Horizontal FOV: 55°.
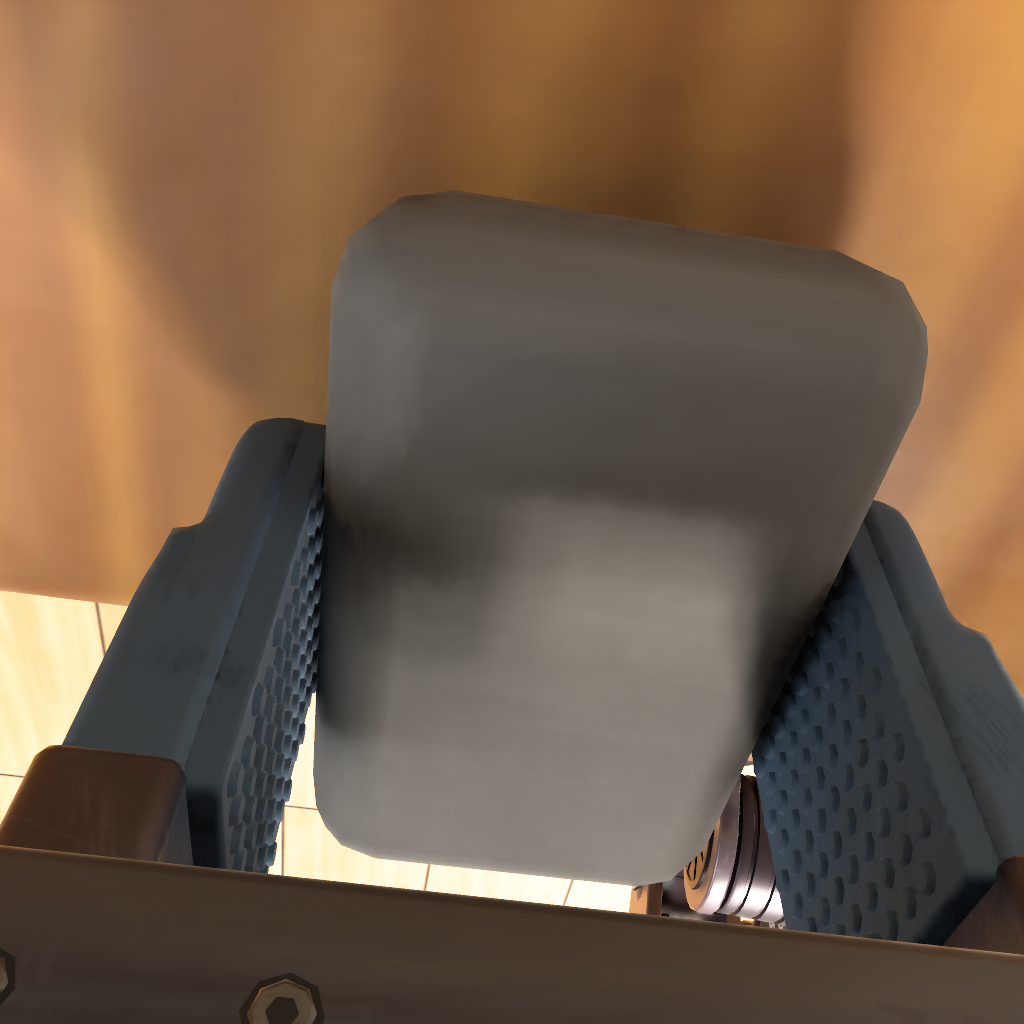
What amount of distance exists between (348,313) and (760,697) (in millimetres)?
66

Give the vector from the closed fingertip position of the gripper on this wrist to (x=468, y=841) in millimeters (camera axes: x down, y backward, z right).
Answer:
(38, -4, -12)

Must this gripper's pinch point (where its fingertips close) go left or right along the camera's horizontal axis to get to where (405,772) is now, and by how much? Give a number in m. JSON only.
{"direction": "left", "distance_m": 0.020}

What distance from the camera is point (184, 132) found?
12.1 cm

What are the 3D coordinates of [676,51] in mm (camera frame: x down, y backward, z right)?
(-53, -113, 19)

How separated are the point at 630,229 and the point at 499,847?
0.284 feet

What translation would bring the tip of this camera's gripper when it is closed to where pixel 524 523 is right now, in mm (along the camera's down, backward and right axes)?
(-7, 31, -5)

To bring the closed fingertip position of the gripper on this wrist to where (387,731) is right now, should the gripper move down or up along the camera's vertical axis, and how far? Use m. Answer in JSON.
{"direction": "down", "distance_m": 0.019}

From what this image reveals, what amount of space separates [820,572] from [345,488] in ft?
0.168

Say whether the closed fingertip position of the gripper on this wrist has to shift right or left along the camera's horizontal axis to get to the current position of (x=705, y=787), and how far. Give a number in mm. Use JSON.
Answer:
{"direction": "right", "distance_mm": 19}

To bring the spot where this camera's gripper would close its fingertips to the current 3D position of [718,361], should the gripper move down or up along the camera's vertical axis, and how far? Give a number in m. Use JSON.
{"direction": "up", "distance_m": 0.022}

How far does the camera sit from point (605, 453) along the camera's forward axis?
0.094 meters

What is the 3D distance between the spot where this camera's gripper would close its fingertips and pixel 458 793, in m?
0.032

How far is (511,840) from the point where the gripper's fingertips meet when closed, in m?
0.038

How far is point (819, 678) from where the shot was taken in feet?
0.375

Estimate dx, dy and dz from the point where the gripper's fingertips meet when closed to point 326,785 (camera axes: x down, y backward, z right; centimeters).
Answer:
(3.0, -0.4, -3.2)

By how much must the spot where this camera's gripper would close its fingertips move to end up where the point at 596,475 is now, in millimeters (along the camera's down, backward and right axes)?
(-12, 35, 2)

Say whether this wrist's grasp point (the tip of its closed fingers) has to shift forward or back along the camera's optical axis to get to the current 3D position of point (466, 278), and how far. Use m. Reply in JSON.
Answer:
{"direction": "back", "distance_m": 0.045}

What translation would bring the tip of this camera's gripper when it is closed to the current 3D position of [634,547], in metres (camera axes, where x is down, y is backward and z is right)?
(-0.004, 0.029, 0.007)

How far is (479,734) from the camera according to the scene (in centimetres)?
12.1
